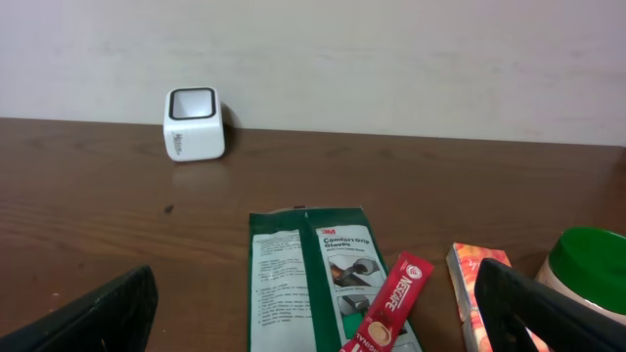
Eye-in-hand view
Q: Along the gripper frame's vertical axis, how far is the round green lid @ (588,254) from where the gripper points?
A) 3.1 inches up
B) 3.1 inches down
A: B
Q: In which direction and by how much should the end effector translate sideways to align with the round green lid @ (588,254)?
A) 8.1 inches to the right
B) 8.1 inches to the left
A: A
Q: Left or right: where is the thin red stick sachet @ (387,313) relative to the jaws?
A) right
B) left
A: A
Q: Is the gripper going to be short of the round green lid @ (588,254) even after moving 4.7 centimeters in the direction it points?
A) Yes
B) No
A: A
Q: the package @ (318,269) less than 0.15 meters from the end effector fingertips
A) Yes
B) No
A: B
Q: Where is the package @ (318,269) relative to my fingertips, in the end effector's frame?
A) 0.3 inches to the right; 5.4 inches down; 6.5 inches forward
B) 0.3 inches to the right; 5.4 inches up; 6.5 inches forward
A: A
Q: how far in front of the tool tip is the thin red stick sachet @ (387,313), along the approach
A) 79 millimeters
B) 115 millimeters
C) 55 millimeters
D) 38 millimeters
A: B
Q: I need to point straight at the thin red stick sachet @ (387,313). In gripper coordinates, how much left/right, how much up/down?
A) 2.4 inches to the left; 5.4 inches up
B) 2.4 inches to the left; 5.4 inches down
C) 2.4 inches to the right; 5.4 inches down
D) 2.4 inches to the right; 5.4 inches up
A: C
